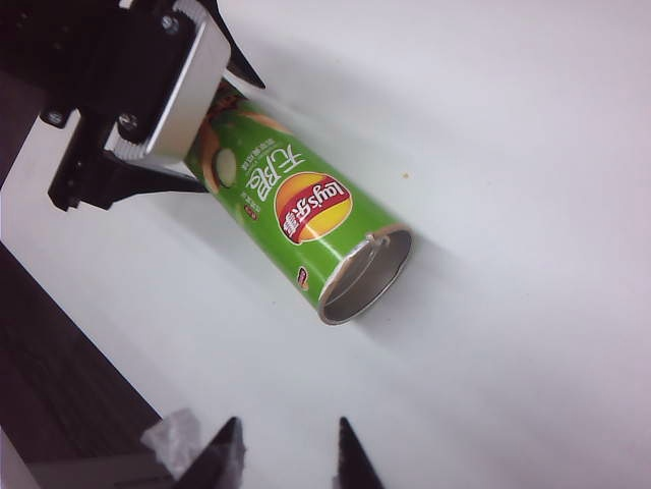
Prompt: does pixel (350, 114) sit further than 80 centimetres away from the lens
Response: no

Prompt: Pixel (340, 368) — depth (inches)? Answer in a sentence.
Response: Pixel (340, 368) sits 11.2 inches from the camera.

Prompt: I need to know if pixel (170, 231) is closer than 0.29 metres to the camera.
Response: no

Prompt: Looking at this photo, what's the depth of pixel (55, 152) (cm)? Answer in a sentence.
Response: The camera sees pixel (55, 152) at a depth of 47.1 centimetres.

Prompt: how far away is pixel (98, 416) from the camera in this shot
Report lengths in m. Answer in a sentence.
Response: The distance from the camera to pixel (98, 416) is 1.337 metres.

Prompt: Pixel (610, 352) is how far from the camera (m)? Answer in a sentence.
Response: Pixel (610, 352) lies at roughly 0.227 metres from the camera.

